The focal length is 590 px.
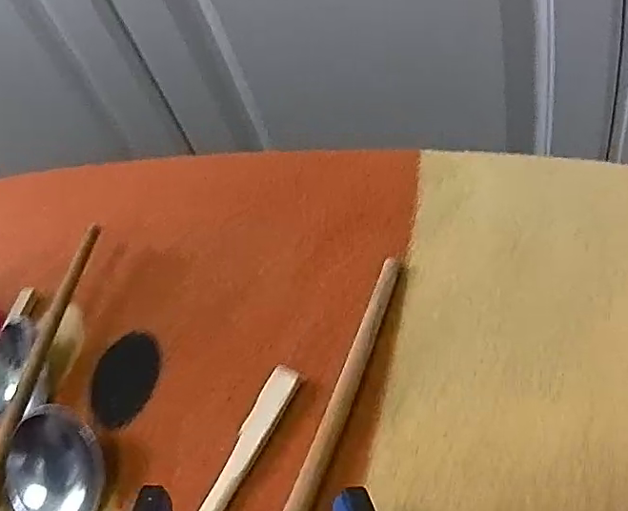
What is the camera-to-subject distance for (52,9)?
1.679ft

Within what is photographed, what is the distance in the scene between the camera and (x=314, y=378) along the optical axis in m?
0.178

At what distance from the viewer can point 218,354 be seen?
0.191 meters

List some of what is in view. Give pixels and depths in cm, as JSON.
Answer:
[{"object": "mat", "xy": [568, 396], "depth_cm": 15.6}, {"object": "long brown chopstick", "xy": [301, 491], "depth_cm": 15.2}, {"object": "pale stick", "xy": [237, 463], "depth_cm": 16.2}]

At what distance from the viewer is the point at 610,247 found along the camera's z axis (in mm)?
183

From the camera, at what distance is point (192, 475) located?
166mm

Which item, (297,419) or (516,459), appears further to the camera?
(297,419)

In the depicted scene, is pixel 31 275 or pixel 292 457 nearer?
pixel 292 457

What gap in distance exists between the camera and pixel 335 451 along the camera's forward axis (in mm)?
162

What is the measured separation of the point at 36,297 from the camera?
0.228 metres

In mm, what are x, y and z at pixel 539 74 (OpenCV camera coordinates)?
(197, -162, 471)

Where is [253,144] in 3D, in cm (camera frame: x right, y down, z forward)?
(-6.4, -12.2, 63.6)

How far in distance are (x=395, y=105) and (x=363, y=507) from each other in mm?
479

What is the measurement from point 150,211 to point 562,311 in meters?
0.166

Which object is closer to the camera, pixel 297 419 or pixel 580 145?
pixel 297 419

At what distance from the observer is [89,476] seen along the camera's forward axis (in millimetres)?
160

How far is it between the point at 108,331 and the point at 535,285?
0.152 m

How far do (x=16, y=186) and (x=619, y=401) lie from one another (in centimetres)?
29.2
